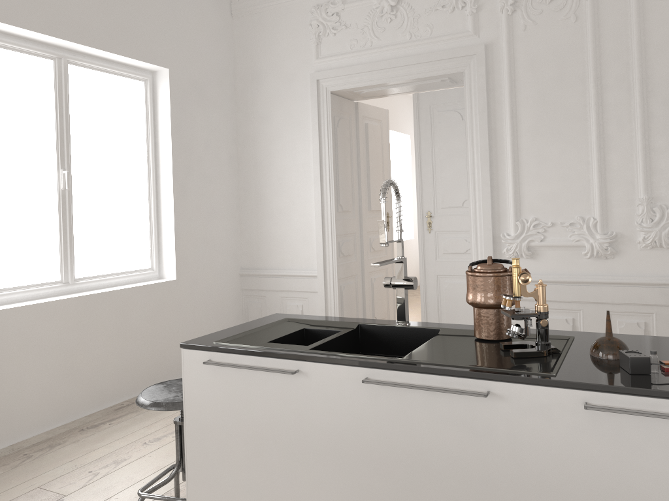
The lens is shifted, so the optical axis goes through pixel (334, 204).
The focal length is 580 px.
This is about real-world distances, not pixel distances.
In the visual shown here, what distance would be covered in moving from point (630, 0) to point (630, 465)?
3564 mm

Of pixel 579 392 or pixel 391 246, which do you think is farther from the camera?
pixel 391 246

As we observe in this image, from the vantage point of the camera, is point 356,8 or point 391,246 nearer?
point 356,8

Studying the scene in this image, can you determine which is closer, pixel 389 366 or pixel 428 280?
pixel 389 366

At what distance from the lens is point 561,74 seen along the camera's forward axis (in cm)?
423

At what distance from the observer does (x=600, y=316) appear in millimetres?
4114

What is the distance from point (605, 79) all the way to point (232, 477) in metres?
3.60

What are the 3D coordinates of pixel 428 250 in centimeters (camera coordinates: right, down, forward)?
(86, 43, 531)

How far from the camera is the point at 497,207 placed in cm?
445

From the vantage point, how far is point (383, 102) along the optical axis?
29.2 ft

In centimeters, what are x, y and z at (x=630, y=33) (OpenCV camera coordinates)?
(206, -119, 402)

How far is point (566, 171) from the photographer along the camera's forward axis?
4222 mm

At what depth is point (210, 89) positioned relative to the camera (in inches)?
209

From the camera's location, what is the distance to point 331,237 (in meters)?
5.13

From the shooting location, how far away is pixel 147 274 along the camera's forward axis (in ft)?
15.6

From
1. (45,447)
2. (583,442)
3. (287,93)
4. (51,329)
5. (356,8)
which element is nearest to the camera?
(583,442)

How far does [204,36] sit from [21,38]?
1.70 meters

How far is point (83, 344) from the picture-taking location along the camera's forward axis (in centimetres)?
401

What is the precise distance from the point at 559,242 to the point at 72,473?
3446mm

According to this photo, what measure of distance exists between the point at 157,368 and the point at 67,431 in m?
0.97

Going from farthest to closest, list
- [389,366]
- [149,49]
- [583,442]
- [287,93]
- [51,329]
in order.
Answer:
[287,93] > [149,49] > [51,329] > [389,366] > [583,442]

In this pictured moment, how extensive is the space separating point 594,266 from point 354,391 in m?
2.97

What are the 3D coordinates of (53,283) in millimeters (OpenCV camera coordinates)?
(-1957, 552, 4028)
